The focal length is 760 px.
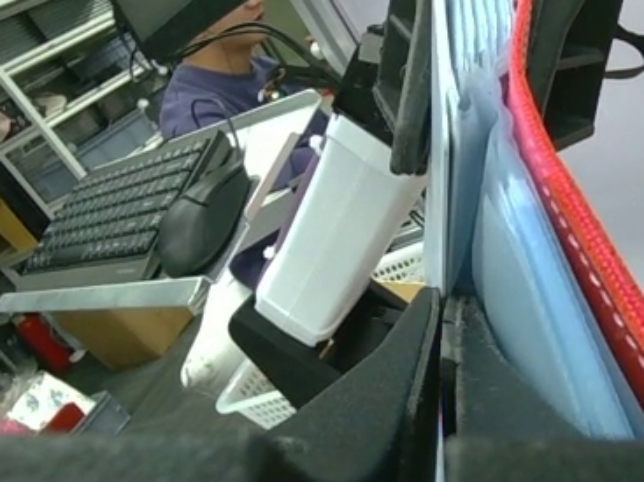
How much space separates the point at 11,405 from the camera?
370.1 cm

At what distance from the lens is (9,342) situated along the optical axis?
488.2cm

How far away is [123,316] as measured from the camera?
4160 mm

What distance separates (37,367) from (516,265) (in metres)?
4.867

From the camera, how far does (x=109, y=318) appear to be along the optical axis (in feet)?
13.846

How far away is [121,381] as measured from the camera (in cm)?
417.2

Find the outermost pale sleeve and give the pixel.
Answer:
(441, 198)

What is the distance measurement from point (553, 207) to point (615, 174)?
0.606 metres

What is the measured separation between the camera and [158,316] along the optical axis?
417.0 centimetres

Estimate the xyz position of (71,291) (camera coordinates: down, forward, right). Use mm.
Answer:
(43, 713, -211)

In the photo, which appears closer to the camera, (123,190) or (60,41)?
(123,190)

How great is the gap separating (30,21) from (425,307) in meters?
4.726

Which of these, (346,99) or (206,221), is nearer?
(346,99)

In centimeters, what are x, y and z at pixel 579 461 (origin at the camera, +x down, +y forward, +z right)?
(1.0, 3.3, 1.1)

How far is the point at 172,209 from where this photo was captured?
1.902ft

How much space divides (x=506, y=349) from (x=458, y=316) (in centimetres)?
1.1

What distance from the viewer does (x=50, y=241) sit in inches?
33.26

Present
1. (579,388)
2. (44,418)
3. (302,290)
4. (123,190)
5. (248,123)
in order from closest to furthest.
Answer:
(579,388)
(302,290)
(248,123)
(123,190)
(44,418)
